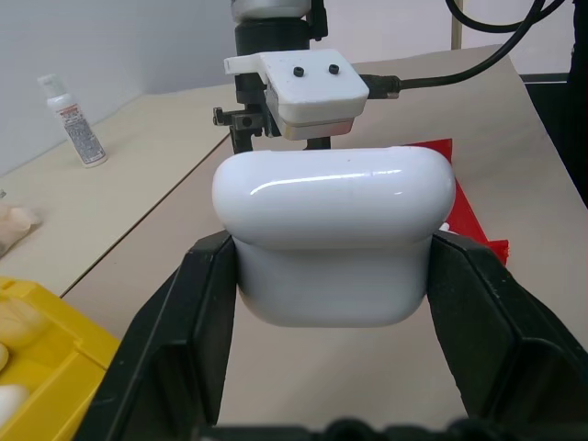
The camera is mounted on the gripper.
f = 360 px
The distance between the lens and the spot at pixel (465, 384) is 7.2 centimeters.
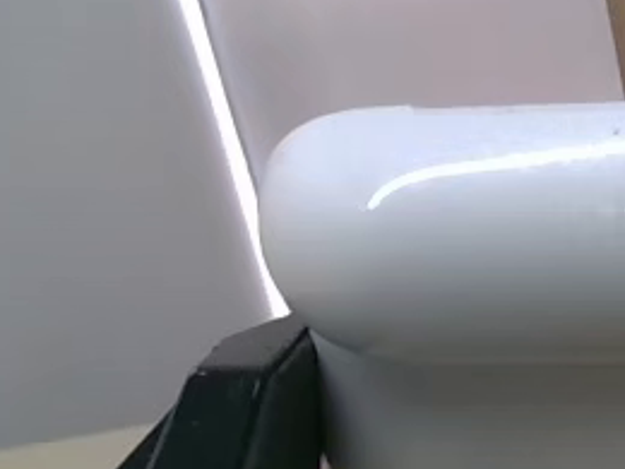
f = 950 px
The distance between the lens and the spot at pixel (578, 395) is 8.3 centimeters.
